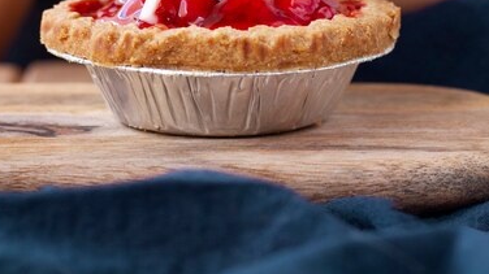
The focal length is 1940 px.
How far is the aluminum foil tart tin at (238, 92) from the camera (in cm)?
59.0
